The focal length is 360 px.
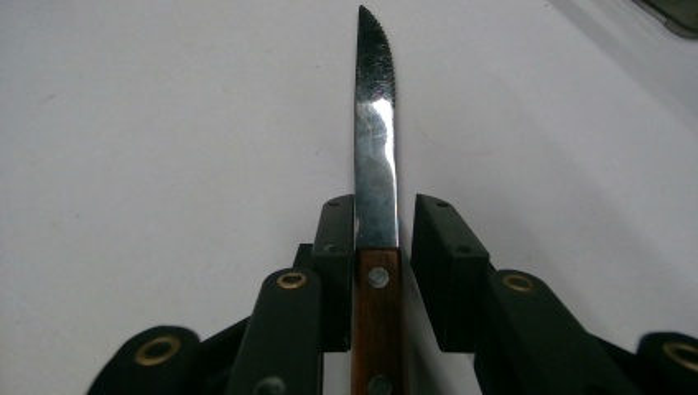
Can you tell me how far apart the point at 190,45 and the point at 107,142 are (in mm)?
53

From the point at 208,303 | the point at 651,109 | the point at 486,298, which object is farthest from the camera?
the point at 651,109

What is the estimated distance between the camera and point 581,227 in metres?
0.110

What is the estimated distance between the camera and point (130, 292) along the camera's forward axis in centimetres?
10.7

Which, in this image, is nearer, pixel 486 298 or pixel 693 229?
pixel 486 298

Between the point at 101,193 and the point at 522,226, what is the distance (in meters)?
0.140

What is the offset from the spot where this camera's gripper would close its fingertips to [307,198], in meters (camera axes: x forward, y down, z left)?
(0.006, -0.006, 0.023)

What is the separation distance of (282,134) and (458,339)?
0.090 metres

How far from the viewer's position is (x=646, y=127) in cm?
12.4

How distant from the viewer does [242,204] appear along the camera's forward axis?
4.65 inches

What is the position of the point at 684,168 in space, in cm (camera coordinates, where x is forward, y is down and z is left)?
(11.7, -0.9, -11.0)

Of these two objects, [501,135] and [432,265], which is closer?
[432,265]

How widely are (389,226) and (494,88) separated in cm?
7.8

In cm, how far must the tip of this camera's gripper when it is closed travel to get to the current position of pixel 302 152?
3.6

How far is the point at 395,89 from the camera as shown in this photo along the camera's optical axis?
13.5cm

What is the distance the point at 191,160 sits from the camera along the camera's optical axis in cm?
12.6

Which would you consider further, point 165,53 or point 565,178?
point 165,53

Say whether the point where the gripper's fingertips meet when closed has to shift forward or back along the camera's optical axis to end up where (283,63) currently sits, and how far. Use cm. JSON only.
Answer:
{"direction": "forward", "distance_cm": 3.1}

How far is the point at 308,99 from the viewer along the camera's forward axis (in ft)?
0.444

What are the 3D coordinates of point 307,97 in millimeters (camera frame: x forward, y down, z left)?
(136, -38, 16)

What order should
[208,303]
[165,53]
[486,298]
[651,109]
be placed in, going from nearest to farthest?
1. [486,298]
2. [208,303]
3. [651,109]
4. [165,53]

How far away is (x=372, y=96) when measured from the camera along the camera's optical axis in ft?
0.430

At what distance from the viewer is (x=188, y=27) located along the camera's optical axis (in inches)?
6.11

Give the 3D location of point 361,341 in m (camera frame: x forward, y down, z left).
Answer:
(0.077, 0.031, -0.003)

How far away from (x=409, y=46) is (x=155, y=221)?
11.5 cm

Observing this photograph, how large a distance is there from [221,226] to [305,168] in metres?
0.033

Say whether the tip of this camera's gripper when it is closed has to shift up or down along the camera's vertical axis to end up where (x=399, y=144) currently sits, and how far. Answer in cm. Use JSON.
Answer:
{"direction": "up", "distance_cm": 2.5}
